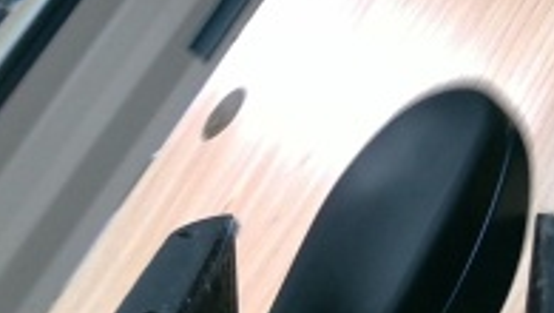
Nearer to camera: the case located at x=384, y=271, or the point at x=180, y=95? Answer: The case located at x=384, y=271, by the look of it.
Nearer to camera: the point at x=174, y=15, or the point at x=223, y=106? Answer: The point at x=223, y=106, by the look of it.
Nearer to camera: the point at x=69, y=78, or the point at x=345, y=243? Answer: The point at x=345, y=243, by the look of it.
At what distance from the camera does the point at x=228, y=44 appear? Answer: It's 5.3 feet away.
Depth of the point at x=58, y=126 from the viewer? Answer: Its depth is about 4.8 feet.
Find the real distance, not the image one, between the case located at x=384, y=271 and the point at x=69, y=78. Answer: Somewhere around 4.9 feet.
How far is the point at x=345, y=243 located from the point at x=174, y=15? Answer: I'd say 5.0 feet.
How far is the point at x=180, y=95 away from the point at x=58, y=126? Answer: That's roughly 1.0 feet.
